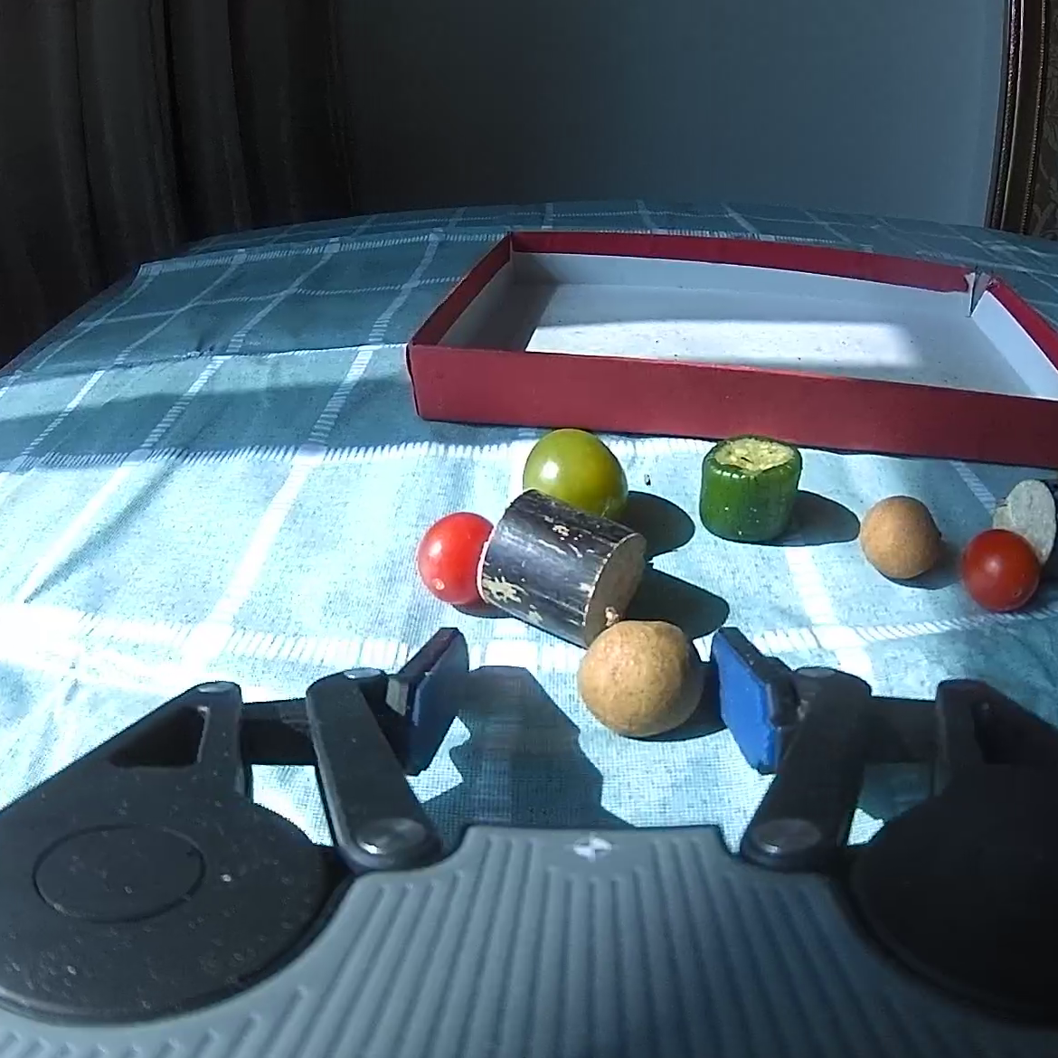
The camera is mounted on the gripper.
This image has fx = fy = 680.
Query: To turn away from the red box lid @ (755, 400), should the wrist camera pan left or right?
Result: left
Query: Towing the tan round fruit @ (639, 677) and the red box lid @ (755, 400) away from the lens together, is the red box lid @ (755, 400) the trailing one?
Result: no
